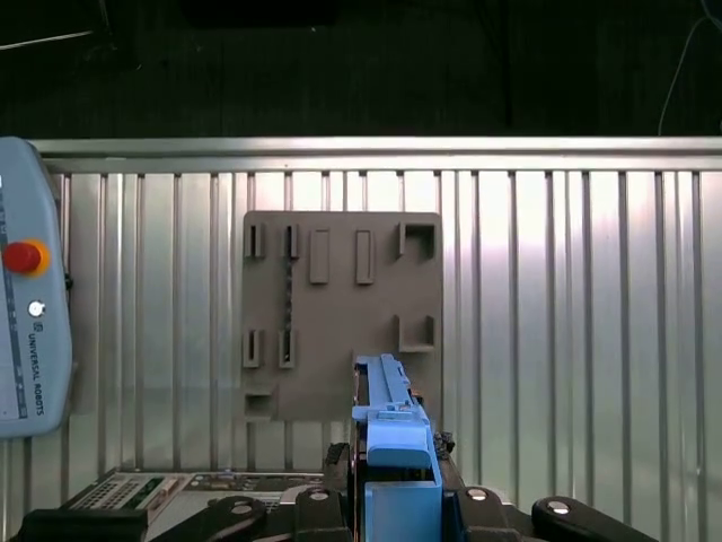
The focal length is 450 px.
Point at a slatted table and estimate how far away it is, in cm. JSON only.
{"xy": [564, 294], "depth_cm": 47.0}
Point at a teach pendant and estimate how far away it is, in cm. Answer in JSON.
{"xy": [28, 328], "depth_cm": 42.9}
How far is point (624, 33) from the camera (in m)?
1.304
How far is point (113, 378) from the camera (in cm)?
46.7
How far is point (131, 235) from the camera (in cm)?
47.0
